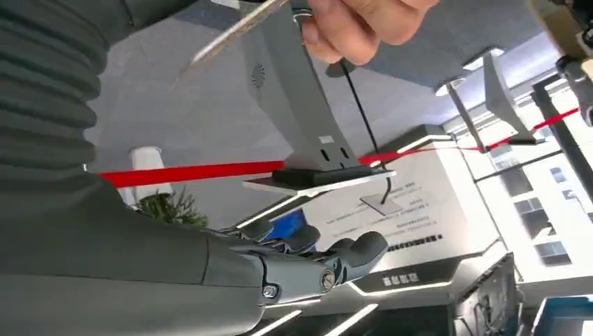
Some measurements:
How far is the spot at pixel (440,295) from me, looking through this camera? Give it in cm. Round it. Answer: 453 cm
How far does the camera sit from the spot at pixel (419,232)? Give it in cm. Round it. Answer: 487 cm
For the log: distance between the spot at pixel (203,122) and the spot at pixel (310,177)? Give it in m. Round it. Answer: 1.79 m
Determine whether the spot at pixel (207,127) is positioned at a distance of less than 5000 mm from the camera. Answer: yes
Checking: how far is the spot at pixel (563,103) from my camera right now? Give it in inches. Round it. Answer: 163 in
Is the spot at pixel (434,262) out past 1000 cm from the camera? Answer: no
